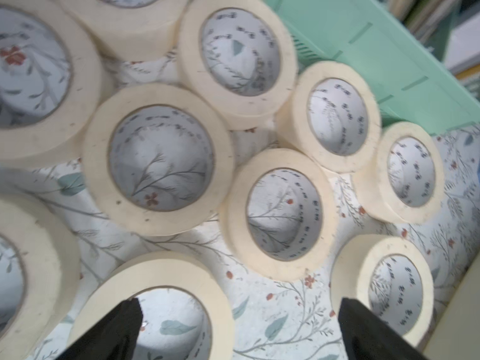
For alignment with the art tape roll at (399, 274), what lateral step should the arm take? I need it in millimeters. 201 to the right
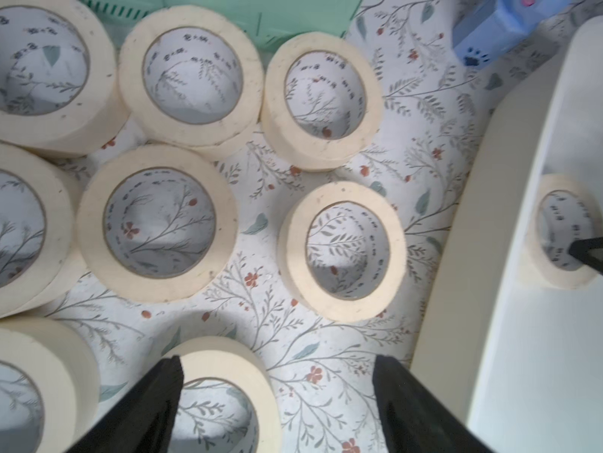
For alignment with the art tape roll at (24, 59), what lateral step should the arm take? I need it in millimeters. 212 to the left
